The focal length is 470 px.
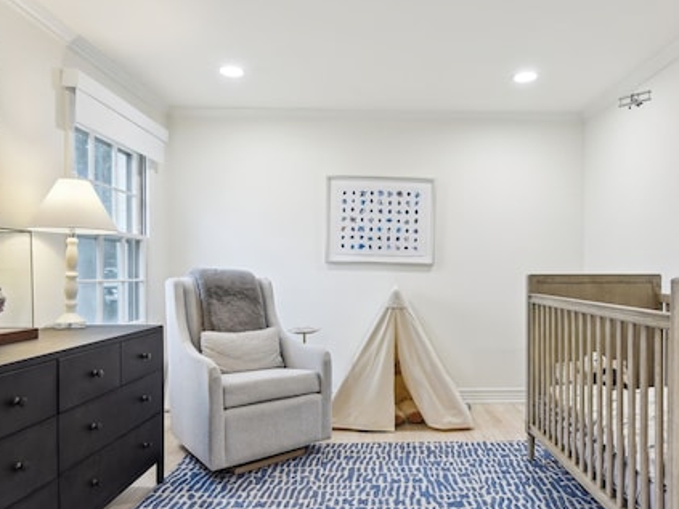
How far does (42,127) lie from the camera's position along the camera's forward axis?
2441mm

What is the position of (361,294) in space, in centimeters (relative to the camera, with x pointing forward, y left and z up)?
(369, -19, -32)

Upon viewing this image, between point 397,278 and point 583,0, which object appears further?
point 397,278

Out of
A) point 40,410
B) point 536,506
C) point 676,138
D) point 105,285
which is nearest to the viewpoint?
point 40,410

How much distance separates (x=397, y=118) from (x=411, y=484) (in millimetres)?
2624

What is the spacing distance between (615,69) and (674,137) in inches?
23.4

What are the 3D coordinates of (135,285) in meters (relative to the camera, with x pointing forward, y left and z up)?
(3.42, 1.39, -0.21)

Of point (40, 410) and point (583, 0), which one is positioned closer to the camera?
point (40, 410)

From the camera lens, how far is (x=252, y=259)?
3.75 metres

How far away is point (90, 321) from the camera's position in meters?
2.92

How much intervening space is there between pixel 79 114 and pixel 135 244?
106 centimetres

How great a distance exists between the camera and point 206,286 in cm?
290

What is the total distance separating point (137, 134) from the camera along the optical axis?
10.7 feet

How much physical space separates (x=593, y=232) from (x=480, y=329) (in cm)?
115

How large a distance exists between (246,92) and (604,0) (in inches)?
89.8

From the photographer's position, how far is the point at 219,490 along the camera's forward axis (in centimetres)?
227

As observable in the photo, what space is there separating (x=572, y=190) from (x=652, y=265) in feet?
3.79

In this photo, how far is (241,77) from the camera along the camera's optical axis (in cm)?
312

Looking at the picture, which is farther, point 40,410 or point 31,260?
point 31,260

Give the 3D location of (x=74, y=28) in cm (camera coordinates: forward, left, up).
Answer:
(256, 133, 115)

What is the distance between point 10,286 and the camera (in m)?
2.18

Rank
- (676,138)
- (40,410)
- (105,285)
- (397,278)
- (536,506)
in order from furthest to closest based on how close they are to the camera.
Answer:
(397,278) → (105,285) → (676,138) → (536,506) → (40,410)

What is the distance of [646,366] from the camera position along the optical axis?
1.38m
